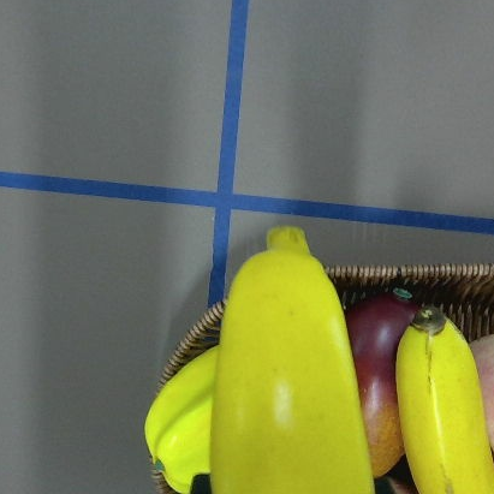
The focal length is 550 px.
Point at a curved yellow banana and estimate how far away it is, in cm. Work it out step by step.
Position in the image: (450, 458)
Opposite edges: (399, 414), (480, 396)
Size in pixels = sqrt((480 - 399)^2 + (414 - 396)^2) = 83 px
Real size ≈ 3.9 cm
Distance = focal length * real size / size in pixels = 550 * 3.9 / 83 = 25.8 cm
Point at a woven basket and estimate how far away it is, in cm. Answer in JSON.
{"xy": [489, 298], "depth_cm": 33.8}
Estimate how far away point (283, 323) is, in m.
0.156
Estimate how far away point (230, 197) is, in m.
0.354
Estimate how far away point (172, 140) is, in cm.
34.9
